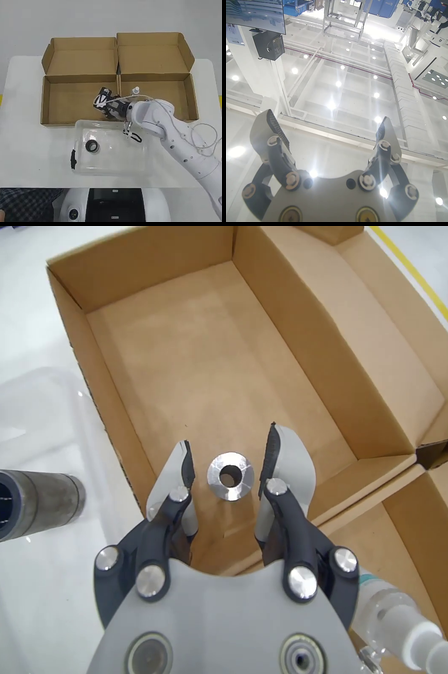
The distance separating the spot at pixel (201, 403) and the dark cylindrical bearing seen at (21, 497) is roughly 16.1 cm.
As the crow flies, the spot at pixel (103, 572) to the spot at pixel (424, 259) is 206.1 cm.
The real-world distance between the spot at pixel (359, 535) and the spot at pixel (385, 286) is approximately 35.4 cm.
